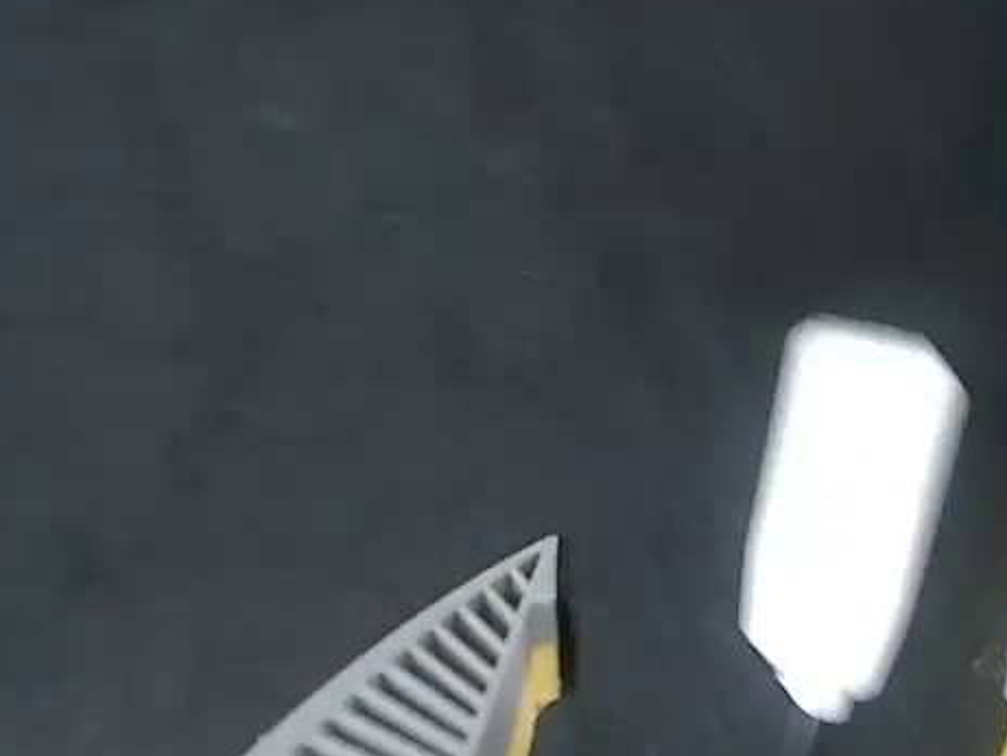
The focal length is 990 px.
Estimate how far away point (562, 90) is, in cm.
17.7
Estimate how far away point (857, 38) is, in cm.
16.7
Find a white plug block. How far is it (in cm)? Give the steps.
Pixel: (870, 400)
Endpoints: (808, 712), (884, 330)
Size in the image = sqrt((884 - 808)**2 + (712 - 330)**2) = 389 px
Actual size ~ 6.7 cm
Distance from the camera = focal length * actual size / size in the image = 990 * 6.7 / 389 = 17.1 cm
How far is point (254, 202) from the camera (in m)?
0.191
